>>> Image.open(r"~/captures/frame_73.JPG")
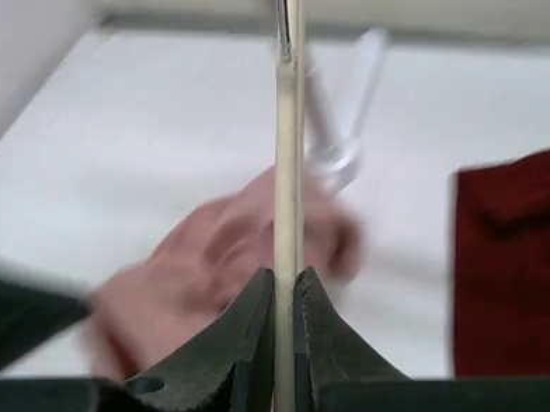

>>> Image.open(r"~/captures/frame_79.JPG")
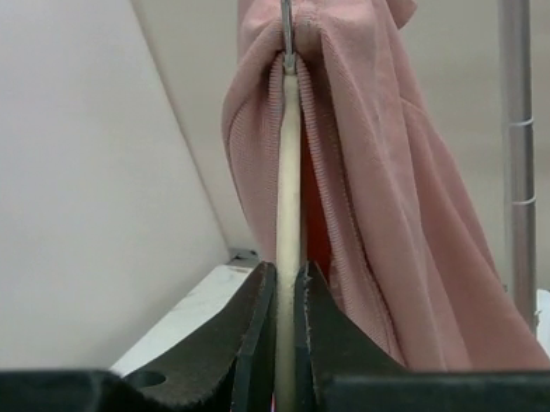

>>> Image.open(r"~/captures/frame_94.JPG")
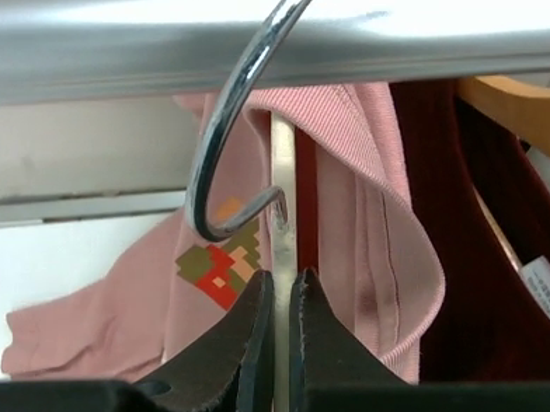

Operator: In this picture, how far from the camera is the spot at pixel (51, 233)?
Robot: about 61.9 centimetres
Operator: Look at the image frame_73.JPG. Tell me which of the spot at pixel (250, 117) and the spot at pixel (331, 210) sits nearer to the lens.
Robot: the spot at pixel (331, 210)
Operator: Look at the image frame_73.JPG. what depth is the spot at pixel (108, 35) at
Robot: about 89.8 centimetres
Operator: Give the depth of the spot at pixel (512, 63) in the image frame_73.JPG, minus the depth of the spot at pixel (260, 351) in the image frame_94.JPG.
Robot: 50.4 centimetres
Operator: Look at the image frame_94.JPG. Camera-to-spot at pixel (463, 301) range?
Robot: about 29.8 centimetres
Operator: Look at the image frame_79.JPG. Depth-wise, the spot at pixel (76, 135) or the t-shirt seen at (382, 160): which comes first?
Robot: the t-shirt seen at (382, 160)
